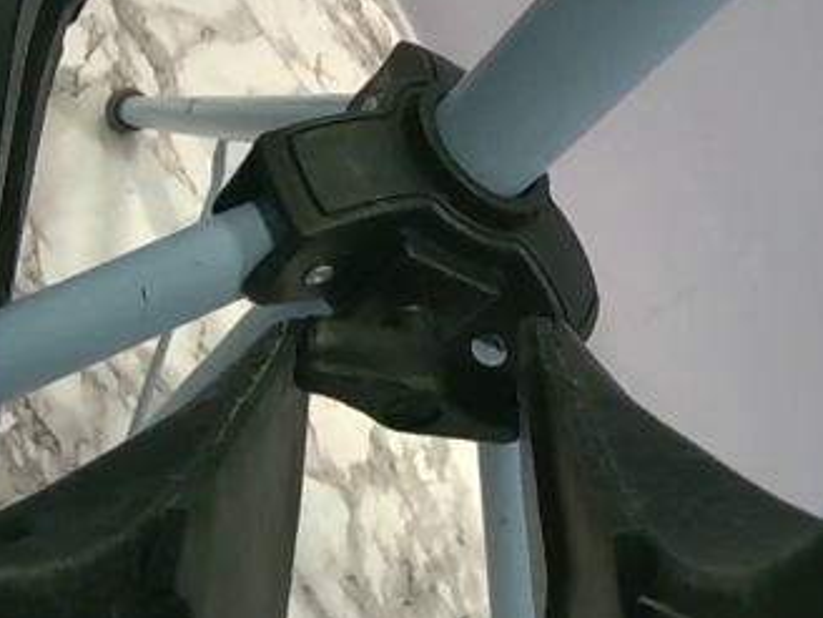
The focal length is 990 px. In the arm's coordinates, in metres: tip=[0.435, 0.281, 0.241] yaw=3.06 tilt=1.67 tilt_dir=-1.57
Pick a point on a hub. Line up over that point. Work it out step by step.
Hub: pixel (410, 239)
Going straight down, the gripper lands at: (425, 347)
Offset right in the image: about -0.012 m
Offset up in the image: about 0.006 m
Image right, in the arm's axes = (cos(yaw), sin(yaw)) = (cos(3.06), sin(3.06)) = (-0.997, 0.082)
Image up, in the arm's axes = (-sin(yaw), cos(yaw)) = (-0.082, -0.997)
Move = offset right * image right + offset up * image up = -0.012 * (-0.997, 0.082) + 0.006 * (-0.082, -0.997) = (0.011, -0.007) m
New position = tip + move = (0.435, 0.281) + (0.011, -0.007) = (0.446, 0.274) m
Length of the move = sqrt(0.011^2 + (-0.007)^2) = 0.013 m
Lined up to begin with (within 0.02 m)? 0.013 < 0.02, so yes
